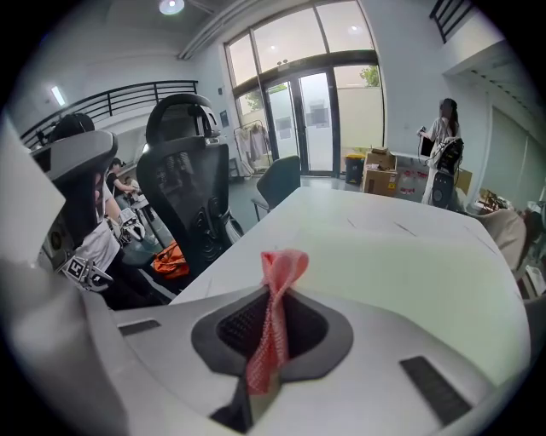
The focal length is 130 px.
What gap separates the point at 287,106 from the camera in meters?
2.367

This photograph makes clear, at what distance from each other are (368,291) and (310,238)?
14.1 centimetres

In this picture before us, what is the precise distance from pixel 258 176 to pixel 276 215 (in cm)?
364.4

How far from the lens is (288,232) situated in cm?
28.0

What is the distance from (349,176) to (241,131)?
2.850 metres

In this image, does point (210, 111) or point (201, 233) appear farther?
point (201, 233)

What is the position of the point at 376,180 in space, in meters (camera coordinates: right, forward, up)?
(1.516, 1.588, 0.628)

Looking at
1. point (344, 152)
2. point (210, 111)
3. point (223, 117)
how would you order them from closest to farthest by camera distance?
1. point (210, 111)
2. point (344, 152)
3. point (223, 117)

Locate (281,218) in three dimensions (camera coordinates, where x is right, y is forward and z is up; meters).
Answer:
(0.015, 0.332, 0.009)

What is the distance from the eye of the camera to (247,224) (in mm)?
1869

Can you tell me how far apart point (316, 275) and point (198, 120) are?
562 millimetres

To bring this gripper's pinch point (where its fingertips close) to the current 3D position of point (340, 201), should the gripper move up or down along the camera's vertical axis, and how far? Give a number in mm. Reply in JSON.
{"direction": "up", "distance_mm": 114}

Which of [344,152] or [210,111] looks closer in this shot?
[210,111]

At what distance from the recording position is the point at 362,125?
191.7 cm

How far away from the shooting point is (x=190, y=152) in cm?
32.6

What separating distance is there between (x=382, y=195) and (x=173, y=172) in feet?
7.794

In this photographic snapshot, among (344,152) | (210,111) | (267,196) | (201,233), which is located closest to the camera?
(210,111)

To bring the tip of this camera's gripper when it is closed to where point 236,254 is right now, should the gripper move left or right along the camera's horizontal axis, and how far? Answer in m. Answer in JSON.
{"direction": "left", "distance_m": 0.071}

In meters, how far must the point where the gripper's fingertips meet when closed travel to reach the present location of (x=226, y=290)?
0.120

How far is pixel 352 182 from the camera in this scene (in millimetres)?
2403

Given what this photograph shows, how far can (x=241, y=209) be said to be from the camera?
228.3 cm

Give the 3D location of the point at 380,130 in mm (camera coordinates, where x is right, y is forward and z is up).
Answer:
(2037, 1773, 1781)

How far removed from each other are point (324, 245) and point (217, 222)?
49.8 cm

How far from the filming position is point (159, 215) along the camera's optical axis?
0.930 ft

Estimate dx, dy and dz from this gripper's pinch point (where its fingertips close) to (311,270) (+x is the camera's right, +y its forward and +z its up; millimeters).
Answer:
(65, 89, -25)

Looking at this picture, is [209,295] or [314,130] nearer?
[209,295]

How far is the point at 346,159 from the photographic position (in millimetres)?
2201
